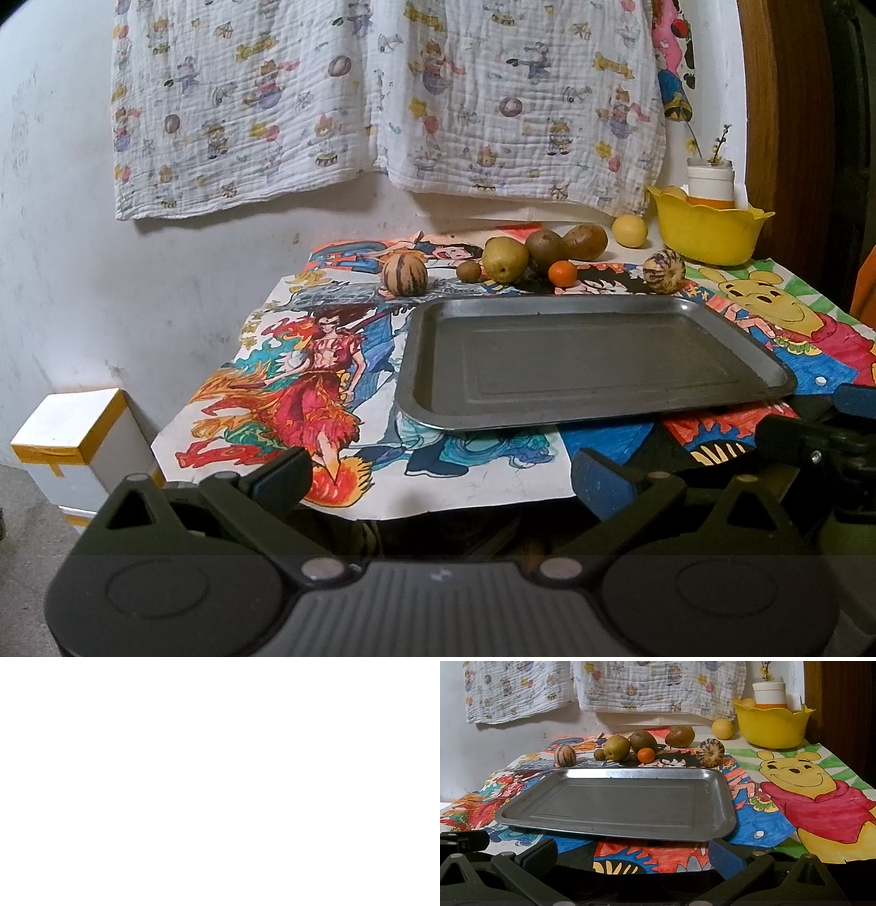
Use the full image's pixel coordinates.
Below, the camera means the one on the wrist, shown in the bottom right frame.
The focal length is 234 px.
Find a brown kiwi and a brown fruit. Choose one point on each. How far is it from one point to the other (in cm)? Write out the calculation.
Brown kiwi: at (642, 739), depth ≈ 46.6 cm
Brown fruit: at (679, 737), depth ≈ 52.1 cm
Offset across the image ≈ 9.0 cm
Depth offset = 52.1 - 46.6 = 5.5 cm
Total distance = √(offset across the image² + depth offset²) = √(9.0² + 5.5²) = 10.5 cm
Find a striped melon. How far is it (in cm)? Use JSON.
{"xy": [565, 755], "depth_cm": 48.1}
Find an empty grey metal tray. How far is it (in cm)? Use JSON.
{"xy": [720, 787], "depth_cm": 29.6}
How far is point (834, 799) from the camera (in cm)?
24.8
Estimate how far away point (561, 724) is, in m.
0.707
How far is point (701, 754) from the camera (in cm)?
39.9
